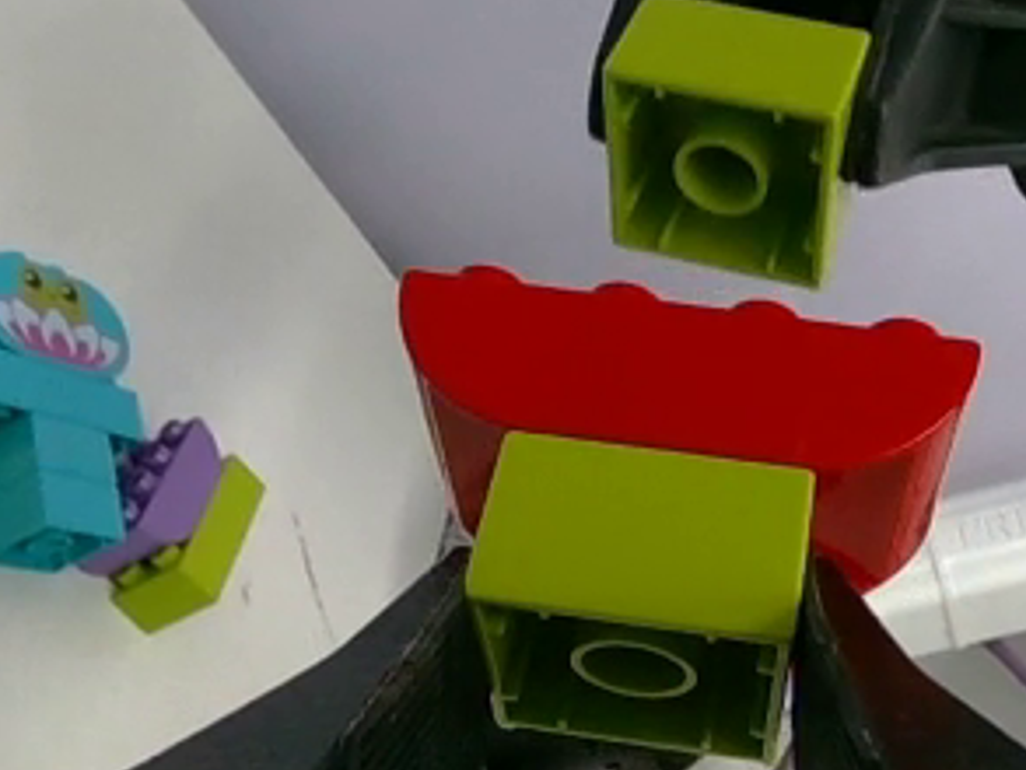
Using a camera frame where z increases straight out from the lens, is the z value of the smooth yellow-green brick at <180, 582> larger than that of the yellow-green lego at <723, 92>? yes
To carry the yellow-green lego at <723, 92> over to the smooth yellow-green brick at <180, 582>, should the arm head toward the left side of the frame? yes
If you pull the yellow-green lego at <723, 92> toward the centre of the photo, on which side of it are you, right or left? left
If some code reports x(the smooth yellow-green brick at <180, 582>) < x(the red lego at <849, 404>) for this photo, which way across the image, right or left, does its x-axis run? right
